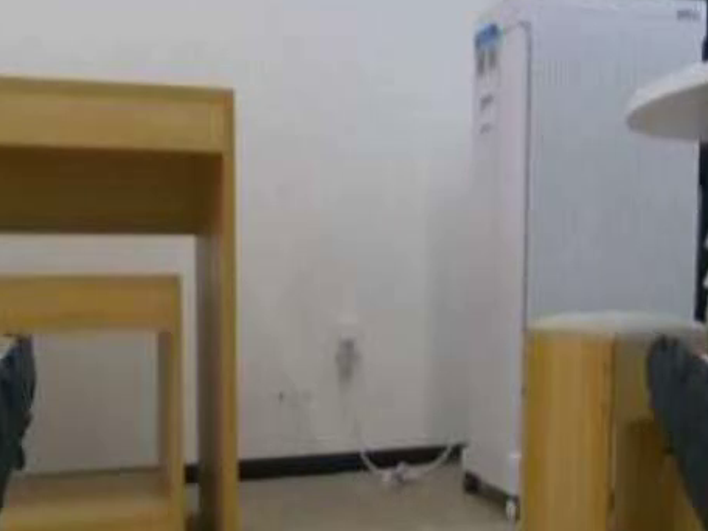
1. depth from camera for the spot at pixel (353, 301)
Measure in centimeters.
approx. 231.4 centimeters
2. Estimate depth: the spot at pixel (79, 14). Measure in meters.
approx. 2.046 meters
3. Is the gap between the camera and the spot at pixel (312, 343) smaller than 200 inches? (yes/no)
yes
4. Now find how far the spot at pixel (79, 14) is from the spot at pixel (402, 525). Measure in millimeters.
approx. 1342 millimeters
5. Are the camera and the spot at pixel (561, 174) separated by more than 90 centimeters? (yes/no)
yes
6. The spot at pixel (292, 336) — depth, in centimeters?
approx. 224.4 centimeters
